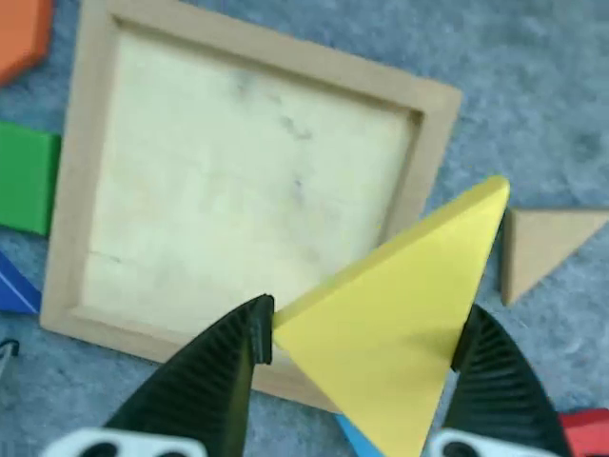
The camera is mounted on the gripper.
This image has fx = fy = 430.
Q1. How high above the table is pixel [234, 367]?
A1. Approximately 6.6 centimetres

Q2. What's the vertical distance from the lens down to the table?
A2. Approximately 15.0 centimetres

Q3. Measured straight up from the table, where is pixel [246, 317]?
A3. Approximately 5.0 centimetres

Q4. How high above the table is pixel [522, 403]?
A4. Approximately 7.5 centimetres

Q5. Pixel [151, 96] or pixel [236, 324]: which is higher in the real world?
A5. Pixel [236, 324]

